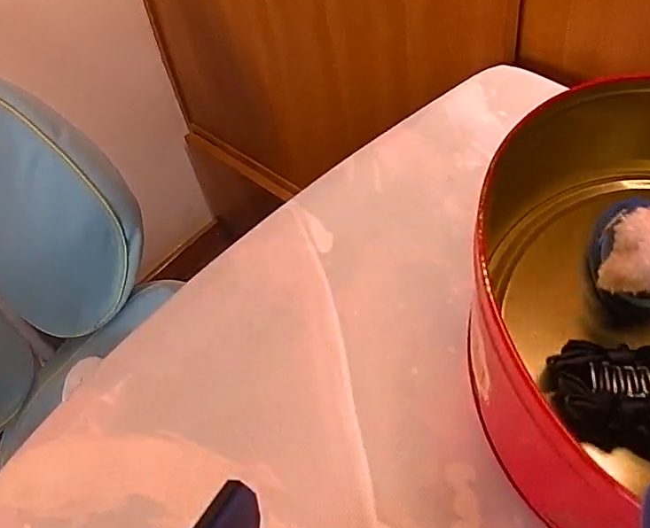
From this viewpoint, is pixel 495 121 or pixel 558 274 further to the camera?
pixel 495 121

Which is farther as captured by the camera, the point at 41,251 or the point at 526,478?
the point at 41,251

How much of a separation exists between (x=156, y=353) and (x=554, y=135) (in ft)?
0.794

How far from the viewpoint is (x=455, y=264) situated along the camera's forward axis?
292mm

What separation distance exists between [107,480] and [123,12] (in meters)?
0.893

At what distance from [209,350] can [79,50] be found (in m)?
0.824

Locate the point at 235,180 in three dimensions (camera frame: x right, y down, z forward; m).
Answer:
(-0.177, -0.164, 1.045)

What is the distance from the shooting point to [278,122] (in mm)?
818

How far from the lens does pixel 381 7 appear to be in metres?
0.499

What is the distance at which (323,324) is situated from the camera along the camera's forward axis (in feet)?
0.927

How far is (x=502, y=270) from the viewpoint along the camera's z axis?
27.0cm

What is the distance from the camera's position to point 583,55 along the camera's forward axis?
0.393 m

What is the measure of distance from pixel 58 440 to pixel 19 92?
45.0 cm

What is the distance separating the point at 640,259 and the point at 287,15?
1.834 feet

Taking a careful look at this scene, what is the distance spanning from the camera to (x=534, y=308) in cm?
26.0

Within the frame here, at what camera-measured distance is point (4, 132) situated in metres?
0.533

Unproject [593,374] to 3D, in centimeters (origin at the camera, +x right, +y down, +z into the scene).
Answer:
(11.4, 4.6, 20.8)

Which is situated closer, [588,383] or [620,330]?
[588,383]

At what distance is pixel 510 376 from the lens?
0.537 feet

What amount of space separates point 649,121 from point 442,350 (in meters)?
0.181

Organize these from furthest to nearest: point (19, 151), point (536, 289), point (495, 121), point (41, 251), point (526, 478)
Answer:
point (41, 251) → point (19, 151) → point (495, 121) → point (536, 289) → point (526, 478)

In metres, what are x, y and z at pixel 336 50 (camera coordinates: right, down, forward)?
(0.004, -0.248, 0.598)

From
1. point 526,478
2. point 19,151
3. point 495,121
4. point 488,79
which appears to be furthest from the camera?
point 19,151
